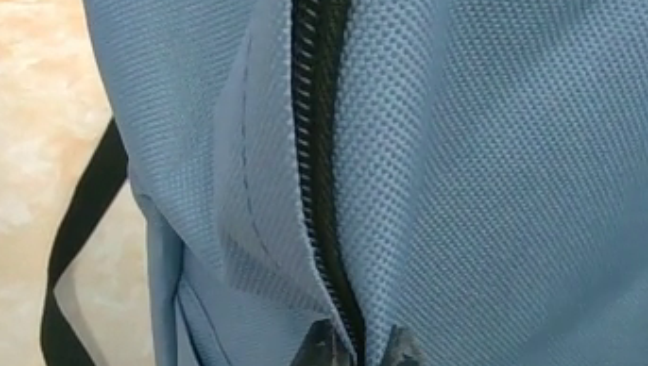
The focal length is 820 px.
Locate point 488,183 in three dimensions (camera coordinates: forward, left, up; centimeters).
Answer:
(14.7, -3.0, 0.0)

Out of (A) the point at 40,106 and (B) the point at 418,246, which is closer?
(B) the point at 418,246

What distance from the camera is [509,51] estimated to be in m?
0.137

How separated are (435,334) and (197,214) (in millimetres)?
52

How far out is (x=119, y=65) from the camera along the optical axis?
160 mm

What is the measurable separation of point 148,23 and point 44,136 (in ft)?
1.227

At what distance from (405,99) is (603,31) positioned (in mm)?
49

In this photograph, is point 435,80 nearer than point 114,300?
Yes

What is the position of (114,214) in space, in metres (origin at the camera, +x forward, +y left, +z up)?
(0.474, 0.120, -0.019)

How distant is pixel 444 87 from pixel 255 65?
0.110 ft

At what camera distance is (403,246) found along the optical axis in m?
0.129

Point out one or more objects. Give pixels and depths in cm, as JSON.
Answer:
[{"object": "black arched zipper", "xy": [329, 17], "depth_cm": 11.0}, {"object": "black shoulder strap", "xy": [68, 338], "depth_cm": 41.6}]

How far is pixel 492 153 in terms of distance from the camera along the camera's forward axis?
14.5cm

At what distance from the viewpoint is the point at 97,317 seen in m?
0.428

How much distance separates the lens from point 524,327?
0.582 ft

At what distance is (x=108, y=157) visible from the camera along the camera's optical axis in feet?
1.634

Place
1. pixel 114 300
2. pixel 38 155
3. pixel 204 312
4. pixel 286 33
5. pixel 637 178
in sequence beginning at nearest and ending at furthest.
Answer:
pixel 286 33 < pixel 637 178 < pixel 204 312 < pixel 114 300 < pixel 38 155

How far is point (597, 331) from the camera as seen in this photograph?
7.71 inches
